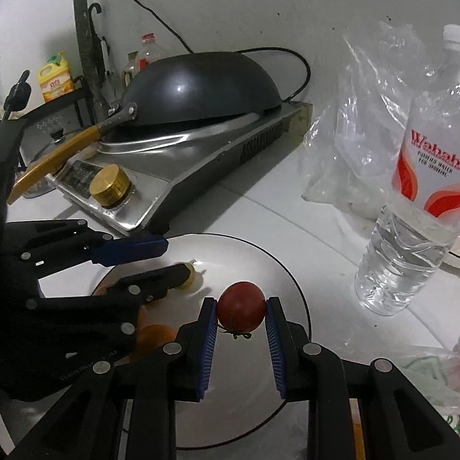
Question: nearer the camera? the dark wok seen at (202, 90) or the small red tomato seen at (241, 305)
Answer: the small red tomato

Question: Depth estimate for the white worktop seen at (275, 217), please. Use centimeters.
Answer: 28.0 centimeters

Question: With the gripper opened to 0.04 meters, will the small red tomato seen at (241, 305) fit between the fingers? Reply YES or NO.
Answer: YES

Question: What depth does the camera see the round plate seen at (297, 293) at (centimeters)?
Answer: 16.6 centimeters

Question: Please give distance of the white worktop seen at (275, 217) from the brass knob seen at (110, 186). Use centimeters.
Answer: 18.5 centimeters

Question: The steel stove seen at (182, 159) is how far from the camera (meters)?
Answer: 0.233 meters

